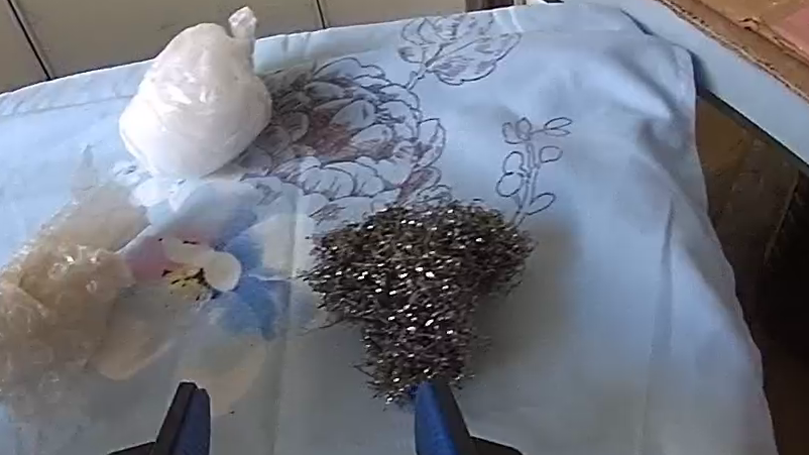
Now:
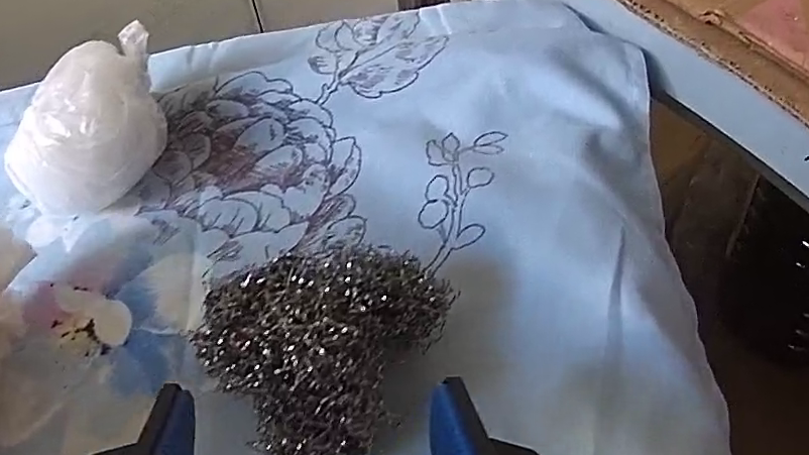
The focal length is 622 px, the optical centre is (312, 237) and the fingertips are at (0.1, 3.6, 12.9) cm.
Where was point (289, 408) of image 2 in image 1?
[402, 324]
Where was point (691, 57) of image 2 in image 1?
[732, 58]
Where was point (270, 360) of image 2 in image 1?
[384, 287]
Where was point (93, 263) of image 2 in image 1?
[200, 221]
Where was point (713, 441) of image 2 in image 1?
[750, 382]
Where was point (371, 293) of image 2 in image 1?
[468, 235]
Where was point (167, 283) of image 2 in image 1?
[272, 239]
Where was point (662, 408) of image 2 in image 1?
[705, 351]
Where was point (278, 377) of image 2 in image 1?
[393, 299]
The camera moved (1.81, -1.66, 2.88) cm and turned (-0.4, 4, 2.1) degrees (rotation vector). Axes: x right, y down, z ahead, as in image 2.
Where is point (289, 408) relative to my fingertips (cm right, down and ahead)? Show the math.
In image 1: (402, 324)
Lens distortion: small
Corrected for the turn = (402, 324) rotated by (0.4, -4, -2.1) degrees = (361, 316)
Disparity in y = 316 − 408 = -92 px
Pixels from centre = 316 − 237 = 79 px
Depth = (focal length × move down − pixels from centre × move ahead) ÷ disparity = (622 × (-1.66) − 79 × 2.88) ÷ (-92) = (-1032.52 − 227.52) ÷ (-92) = -1260.04 ÷ (-92) = 13.7 cm
Right of the camera = (x − centre x) × depth ÷ focal length = (289 − 312) × 13.7 ÷ 622 = -0.5 cm
Down from the camera = (y − centre y) × depth ÷ focal length = (408 − 237) × 13.7 ÷ 622 = 3.8 cm
From the fingertips = (right, down, depth) − fingertips = (-0.5, 3.8, 13.7) − (0.1, 3.6, 12.9) = (-0.6, 0.2, 0.8) cm
Between the fingers? maybe
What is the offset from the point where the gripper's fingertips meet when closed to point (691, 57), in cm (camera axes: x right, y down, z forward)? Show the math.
In image 1: (732, 58)
Lens distortion: too large to triangulate
Depth by eye ≈ 20.6 cm
Right of the camera ≈ 15.1 cm
Down from the camera ≈ -7.2 cm
From the fingertips = (right, down, depth) − fingertips = (15.1, -7.2, 20.6) − (0.1, 3.6, 12.9) = (15.0, -10.8, 7.7) cm
Between the fingers? no
